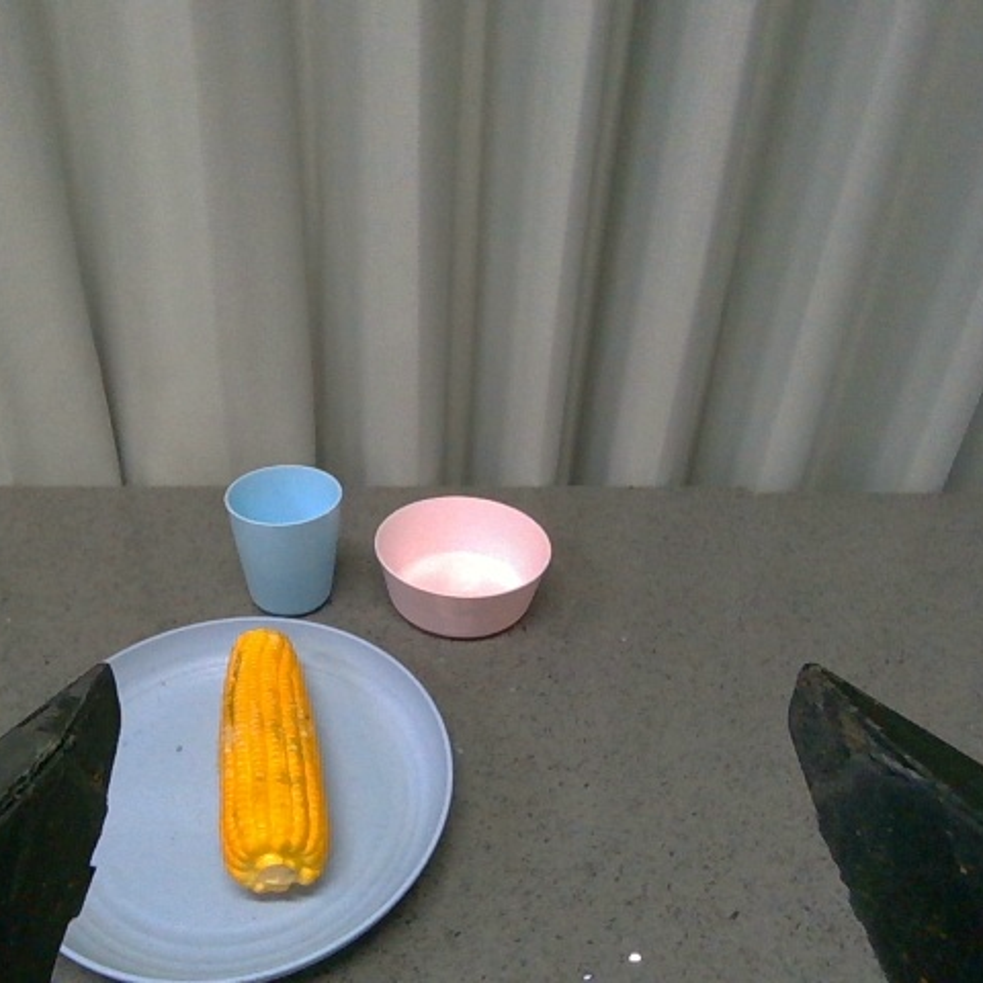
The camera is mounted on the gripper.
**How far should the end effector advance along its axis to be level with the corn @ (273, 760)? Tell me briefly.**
19.7 cm forward.

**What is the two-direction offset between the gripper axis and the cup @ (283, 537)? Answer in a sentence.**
It's 6.5 cm left and 20.9 cm down in the gripper's frame.

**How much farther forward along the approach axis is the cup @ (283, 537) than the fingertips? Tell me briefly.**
The cup @ (283, 537) is 36.1 cm ahead.

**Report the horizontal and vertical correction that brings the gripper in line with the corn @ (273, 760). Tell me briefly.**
5.5 cm left and 23.0 cm down.

